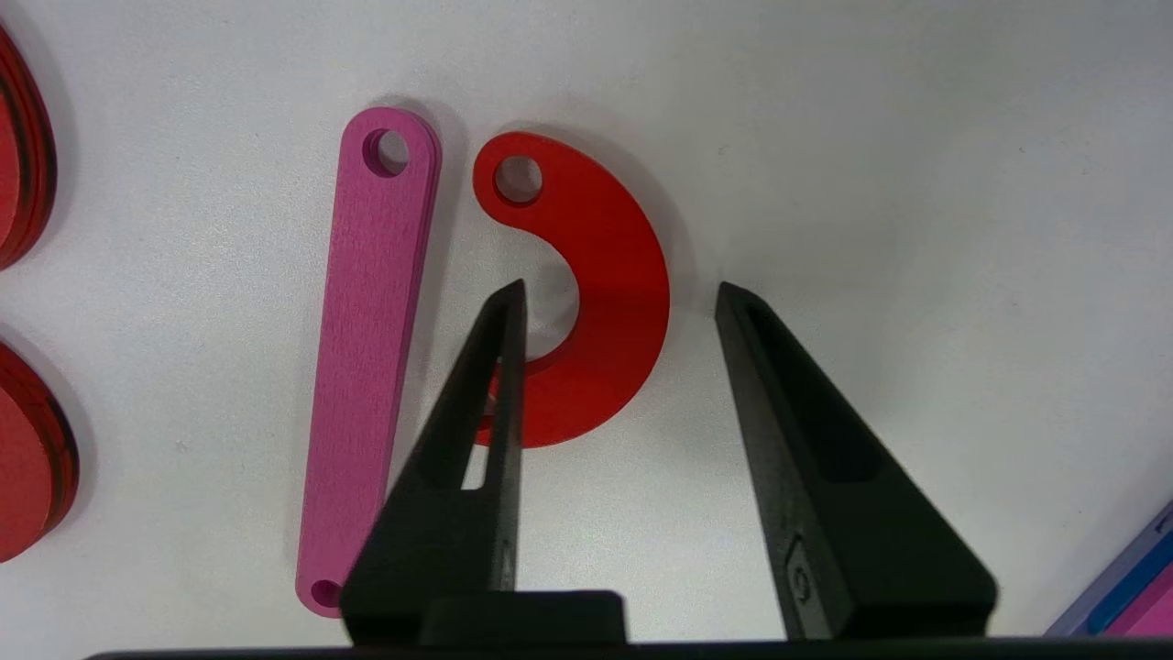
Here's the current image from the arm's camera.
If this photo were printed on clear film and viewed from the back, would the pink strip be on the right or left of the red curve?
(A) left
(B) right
(B) right
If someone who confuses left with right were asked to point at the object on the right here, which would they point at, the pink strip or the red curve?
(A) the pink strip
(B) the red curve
(A) the pink strip
